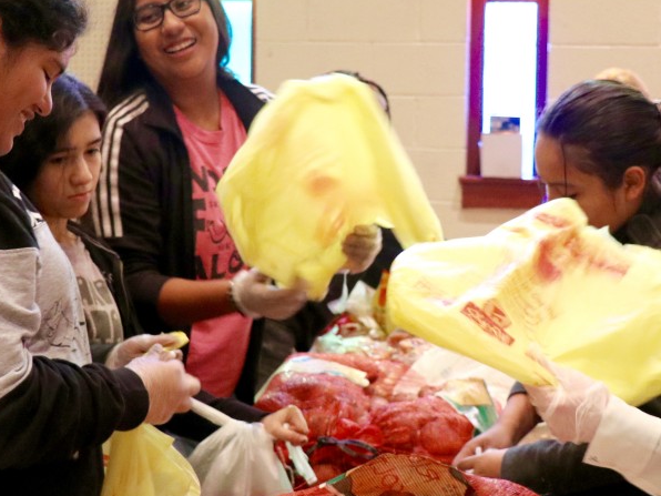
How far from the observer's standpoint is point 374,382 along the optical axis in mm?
2601

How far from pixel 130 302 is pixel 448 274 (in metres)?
0.75

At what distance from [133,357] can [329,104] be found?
1.66 feet

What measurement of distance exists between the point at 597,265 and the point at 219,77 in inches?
48.9

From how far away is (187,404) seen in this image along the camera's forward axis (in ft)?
5.23

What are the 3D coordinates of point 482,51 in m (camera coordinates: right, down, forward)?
(0.59, -0.76, 4.54)

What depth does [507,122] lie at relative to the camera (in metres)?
4.52

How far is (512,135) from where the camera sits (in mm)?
4503

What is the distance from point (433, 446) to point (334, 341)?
97 centimetres

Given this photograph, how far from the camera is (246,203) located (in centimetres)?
196

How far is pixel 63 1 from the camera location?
141cm

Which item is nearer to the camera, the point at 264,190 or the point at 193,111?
the point at 264,190

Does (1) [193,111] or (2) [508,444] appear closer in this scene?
(2) [508,444]

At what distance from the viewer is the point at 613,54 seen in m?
4.36

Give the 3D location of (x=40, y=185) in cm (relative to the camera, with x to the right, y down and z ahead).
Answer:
(-47, -10, 191)

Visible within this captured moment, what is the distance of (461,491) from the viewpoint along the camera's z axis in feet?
5.47

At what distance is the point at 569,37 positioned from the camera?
437 cm

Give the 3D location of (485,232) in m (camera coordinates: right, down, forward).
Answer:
(0.60, -0.06, 4.55)

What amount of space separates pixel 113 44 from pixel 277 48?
6.88 ft

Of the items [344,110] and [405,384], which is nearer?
[344,110]

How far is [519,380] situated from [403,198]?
0.49 metres

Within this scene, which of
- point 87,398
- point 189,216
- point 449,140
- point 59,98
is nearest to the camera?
point 87,398

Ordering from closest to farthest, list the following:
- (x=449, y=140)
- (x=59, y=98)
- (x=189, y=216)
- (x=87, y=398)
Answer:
(x=87, y=398), (x=59, y=98), (x=189, y=216), (x=449, y=140)
